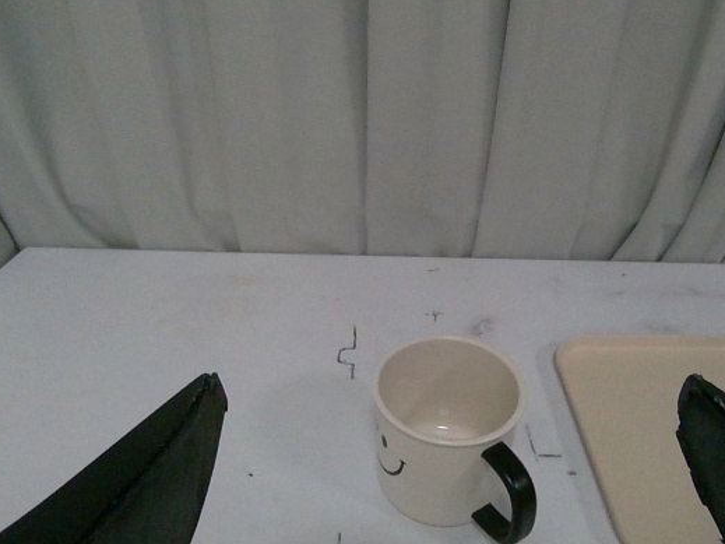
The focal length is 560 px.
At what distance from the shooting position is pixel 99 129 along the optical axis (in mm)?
542

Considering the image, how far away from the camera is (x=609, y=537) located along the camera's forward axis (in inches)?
13.41

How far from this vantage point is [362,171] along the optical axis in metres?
0.55

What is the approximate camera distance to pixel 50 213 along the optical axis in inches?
24.18

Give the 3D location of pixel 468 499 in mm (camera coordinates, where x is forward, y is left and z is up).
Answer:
(337, -65, -138)

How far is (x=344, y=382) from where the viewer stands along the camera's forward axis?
46.3 centimetres

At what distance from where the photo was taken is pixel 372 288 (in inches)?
22.74

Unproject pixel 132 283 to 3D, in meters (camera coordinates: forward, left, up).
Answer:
(0.593, 0.240, -0.011)

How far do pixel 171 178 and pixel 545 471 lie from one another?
0.44 metres

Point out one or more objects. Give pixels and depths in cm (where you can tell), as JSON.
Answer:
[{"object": "handle", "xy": [513, 488], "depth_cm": 29.0}, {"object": "plate", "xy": [669, 434]}, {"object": "mug", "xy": [444, 428]}]

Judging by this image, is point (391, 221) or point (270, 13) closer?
point (270, 13)

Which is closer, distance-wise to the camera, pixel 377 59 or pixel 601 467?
pixel 601 467

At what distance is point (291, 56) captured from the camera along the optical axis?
18.99 inches

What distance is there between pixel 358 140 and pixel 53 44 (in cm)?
28.3

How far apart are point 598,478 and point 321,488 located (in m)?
0.19

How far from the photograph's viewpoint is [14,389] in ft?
1.52

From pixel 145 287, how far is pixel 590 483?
0.45 meters

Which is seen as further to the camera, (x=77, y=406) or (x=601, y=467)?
(x=77, y=406)
